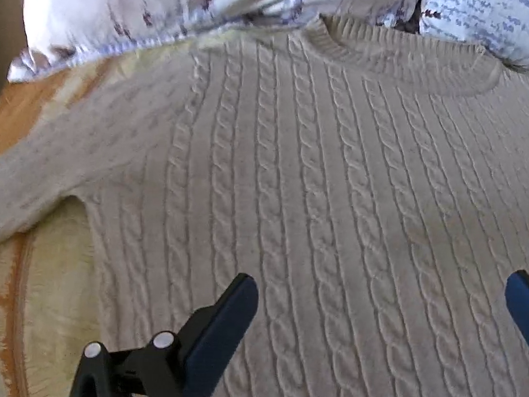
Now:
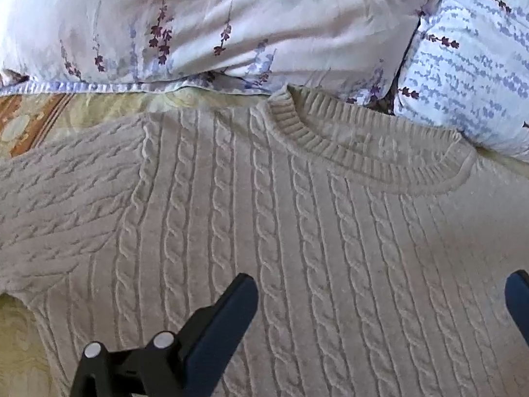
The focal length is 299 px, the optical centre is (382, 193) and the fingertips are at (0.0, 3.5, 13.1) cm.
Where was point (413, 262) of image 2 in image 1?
[445, 146]
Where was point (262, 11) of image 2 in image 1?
out of view
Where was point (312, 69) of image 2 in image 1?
out of view
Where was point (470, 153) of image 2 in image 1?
[496, 64]
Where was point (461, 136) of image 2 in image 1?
[485, 50]
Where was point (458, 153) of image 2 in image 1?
[485, 64]
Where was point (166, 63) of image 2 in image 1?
[209, 8]
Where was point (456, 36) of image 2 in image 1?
out of view
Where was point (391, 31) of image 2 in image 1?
out of view
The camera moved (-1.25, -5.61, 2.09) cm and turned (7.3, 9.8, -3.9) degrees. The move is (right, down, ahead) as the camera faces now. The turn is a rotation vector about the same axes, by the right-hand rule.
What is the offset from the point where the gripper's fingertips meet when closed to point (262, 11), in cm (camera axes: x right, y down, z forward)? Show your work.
Same point in image 1: out of view, so can't triangulate
Depth ≈ 19.1 cm
Right of the camera ≈ -9.6 cm
Down from the camera ≈ -14.4 cm
From the fingertips = (right, down, depth) - fingertips = (-9.6, -14.4, 19.1) - (0.0, 3.5, 13.1) = (-9.6, -17.9, 6.0) cm
Would closing now pinch that exact spot? no
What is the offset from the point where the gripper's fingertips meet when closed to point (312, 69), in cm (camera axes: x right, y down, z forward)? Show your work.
Same point in image 1: out of view, so can't triangulate
Depth ≈ 23.4 cm
Right of the camera ≈ -6.0 cm
Down from the camera ≈ -10.6 cm
From the fingertips = (right, down, depth) - fingertips = (-6.0, -10.6, 23.4) - (0.0, 3.5, 13.1) = (-6.0, -14.1, 10.3) cm
Would closing now pinch that exact spot? no
